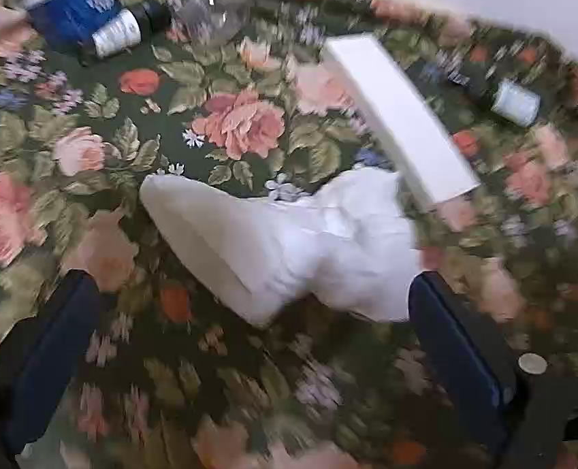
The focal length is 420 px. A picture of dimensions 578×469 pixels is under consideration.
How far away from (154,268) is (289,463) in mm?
128

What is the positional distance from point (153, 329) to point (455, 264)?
0.643ft

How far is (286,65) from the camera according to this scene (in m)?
0.30

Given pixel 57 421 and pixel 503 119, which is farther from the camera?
pixel 503 119

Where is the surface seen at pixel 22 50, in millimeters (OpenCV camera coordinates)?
(-200, -131, 245)

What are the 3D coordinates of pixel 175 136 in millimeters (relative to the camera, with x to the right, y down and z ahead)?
(-72, -61, 253)

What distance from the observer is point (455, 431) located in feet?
0.74

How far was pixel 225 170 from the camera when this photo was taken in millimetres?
254

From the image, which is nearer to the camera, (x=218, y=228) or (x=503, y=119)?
(x=218, y=228)

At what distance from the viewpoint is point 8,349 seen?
7.3cm

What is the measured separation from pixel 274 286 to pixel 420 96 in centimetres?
22.4

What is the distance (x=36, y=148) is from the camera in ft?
0.73

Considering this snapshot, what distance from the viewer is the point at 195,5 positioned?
0.916ft

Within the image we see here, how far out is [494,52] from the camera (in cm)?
36.9

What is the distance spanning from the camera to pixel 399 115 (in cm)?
28.9

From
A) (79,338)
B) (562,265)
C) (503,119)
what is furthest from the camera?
(503,119)

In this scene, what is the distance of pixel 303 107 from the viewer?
0.958ft

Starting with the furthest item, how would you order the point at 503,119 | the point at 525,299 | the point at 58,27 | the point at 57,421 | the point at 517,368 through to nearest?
the point at 503,119, the point at 525,299, the point at 58,27, the point at 57,421, the point at 517,368

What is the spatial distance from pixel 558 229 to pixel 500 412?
1.047 ft

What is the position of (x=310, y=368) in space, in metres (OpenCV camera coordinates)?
(0.012, 0.073, 0.220)

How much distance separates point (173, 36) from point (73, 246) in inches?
7.14

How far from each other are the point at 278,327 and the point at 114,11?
0.765 ft

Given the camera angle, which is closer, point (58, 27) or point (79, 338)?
point (79, 338)
